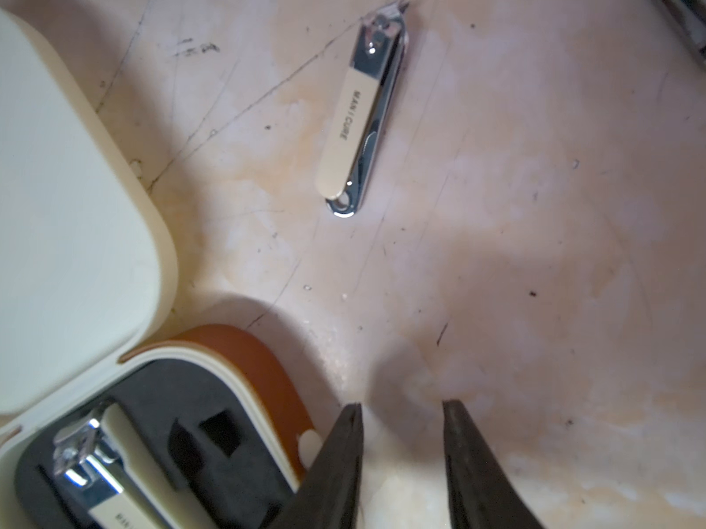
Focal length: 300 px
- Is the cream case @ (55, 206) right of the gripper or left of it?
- Going by the photo, left.
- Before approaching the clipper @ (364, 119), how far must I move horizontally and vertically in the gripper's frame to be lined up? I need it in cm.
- Move the gripper 1.1 cm left and 8.3 cm up.
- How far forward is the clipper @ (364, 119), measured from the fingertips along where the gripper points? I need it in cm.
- 4.3 cm ahead.
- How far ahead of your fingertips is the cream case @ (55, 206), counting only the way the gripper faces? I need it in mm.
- That'd be 40 mm.
